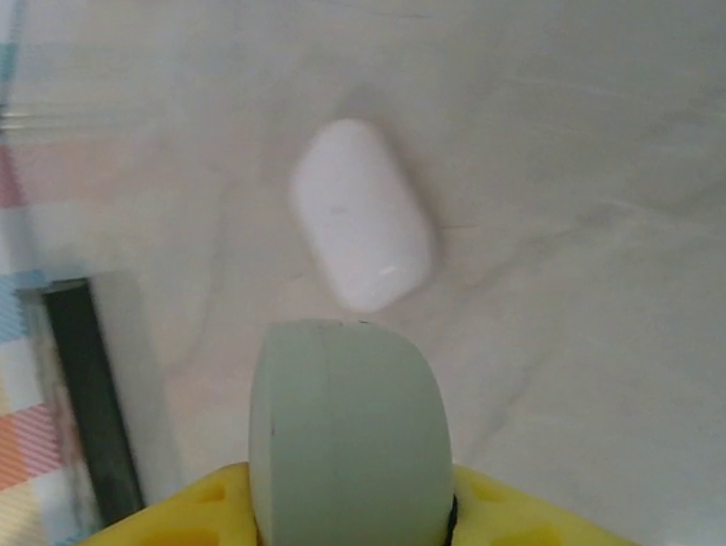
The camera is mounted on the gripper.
From the camera, how far is the pale green rounded plastic case at (348, 460) (mm)? Answer: 68
The surface at (181, 41) to the pale green rounded plastic case at (348, 460), how far (mm)? Answer: 266
Of the two, the surface at (613, 45) and the surface at (96, 352), which is closest to the camera? Answer: surface at (613, 45)
Which is further off, the surface at (164, 250) or the surface at (663, 429)? Answer: surface at (164, 250)
